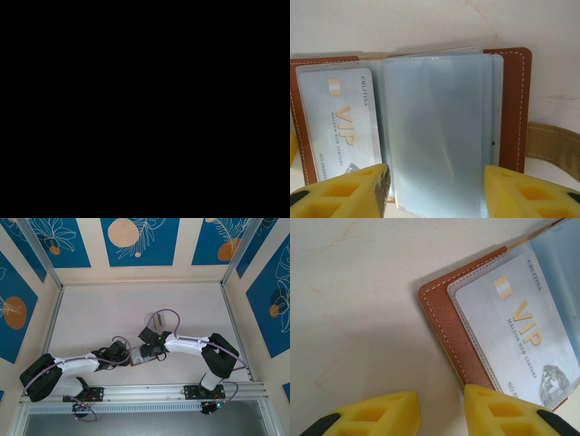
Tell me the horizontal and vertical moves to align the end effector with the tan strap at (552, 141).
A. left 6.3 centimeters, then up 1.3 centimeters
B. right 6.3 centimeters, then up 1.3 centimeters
B. right 6.3 centimeters, then up 1.3 centimeters
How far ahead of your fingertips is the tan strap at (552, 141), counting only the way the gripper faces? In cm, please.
1.0 centimeters.
